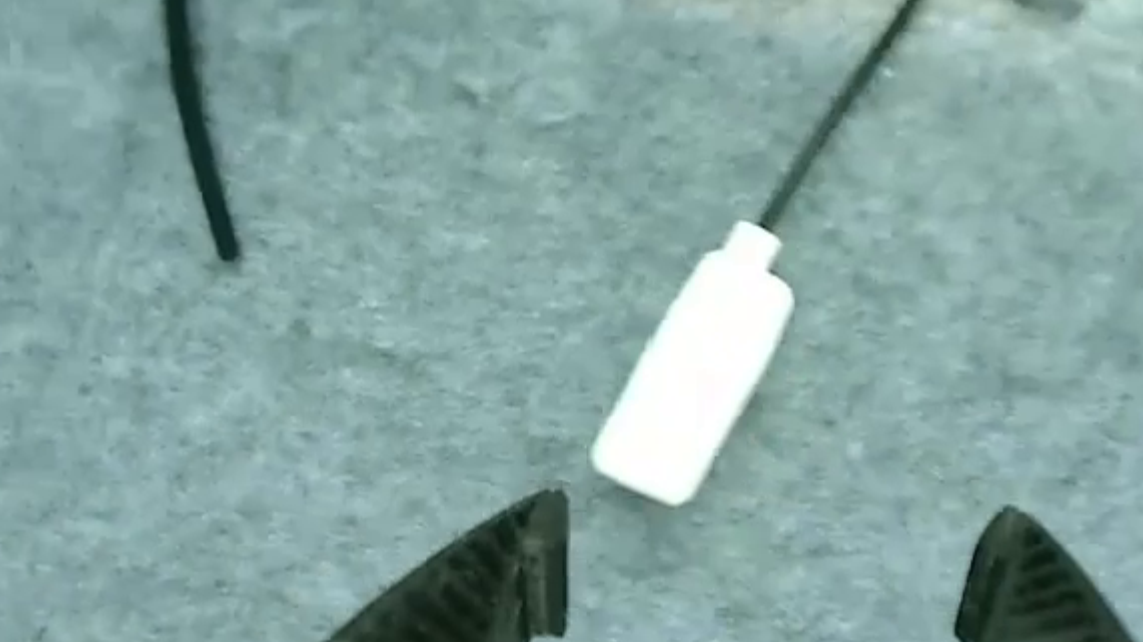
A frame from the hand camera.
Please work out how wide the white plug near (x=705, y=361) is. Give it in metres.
0.023 metres
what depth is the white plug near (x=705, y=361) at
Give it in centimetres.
17.7 centimetres
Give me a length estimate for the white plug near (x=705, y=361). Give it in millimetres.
59 millimetres
